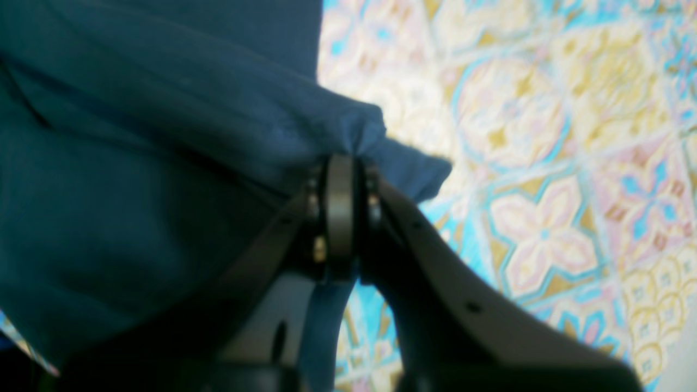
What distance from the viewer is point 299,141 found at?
0.532ft

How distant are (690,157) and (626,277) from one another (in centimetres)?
10.7

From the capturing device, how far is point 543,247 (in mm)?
201

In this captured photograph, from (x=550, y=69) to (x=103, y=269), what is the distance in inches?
12.04

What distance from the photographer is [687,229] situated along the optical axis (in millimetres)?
215

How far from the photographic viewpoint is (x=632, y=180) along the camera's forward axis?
21.2 centimetres

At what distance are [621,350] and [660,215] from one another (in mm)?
101

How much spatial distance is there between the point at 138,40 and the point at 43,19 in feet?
0.162

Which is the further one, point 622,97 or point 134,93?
point 622,97

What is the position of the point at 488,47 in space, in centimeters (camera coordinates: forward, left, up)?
(20.6, -9.7, 10.4)

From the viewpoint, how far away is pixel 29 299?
147 millimetres

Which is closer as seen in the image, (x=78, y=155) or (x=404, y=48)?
(x=78, y=155)

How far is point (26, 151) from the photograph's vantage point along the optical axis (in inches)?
5.98

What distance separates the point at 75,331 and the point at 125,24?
161mm

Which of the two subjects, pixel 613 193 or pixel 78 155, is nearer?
pixel 78 155

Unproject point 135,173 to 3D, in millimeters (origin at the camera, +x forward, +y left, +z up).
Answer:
(159, 115, 12)

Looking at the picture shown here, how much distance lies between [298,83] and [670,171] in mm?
274

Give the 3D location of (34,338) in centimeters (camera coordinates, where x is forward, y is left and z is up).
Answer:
(14.5, 15.7, -7.1)

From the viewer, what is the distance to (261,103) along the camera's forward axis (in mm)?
161

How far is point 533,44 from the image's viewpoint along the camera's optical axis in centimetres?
21.1

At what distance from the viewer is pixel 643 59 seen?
221 mm
